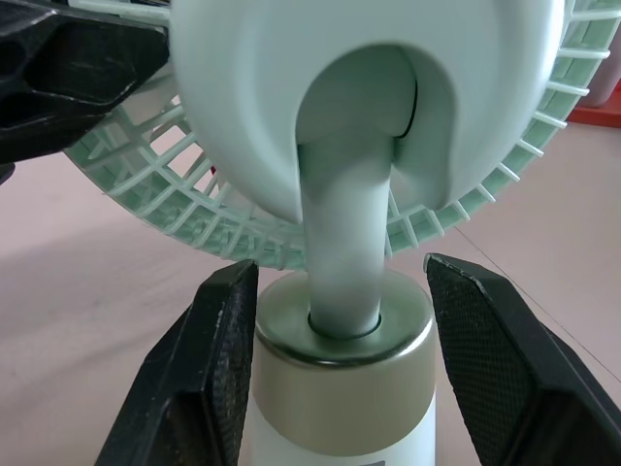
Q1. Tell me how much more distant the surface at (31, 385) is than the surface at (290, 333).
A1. 11.1 centimeters

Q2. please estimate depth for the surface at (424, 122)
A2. 6.1 centimeters

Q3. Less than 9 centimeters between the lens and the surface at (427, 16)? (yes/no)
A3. Yes

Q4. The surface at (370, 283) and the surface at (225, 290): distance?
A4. 3.3 centimeters

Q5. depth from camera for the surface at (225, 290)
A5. 7.8 centimeters

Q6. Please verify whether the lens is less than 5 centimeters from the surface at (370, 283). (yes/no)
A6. No

